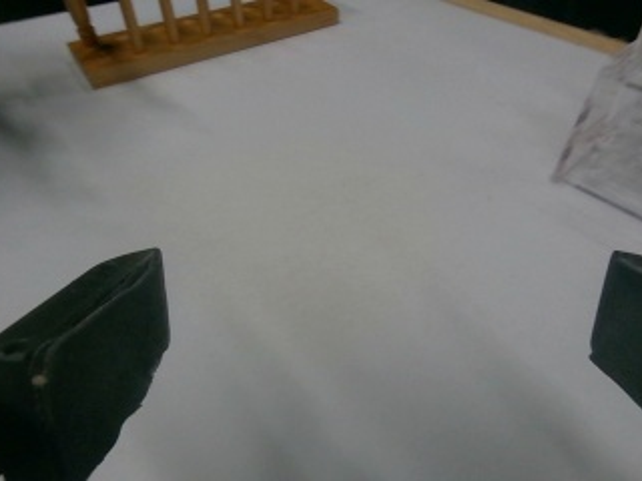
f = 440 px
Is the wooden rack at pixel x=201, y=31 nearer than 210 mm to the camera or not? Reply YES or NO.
NO
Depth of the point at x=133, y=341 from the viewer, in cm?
Approximately 7.4 cm
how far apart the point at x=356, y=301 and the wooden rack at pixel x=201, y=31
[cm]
Approximately 30.5 cm
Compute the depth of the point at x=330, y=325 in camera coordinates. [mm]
Approximately 193 mm
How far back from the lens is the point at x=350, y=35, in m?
Approximately 0.418 m
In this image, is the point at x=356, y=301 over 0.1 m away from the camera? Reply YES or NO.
YES
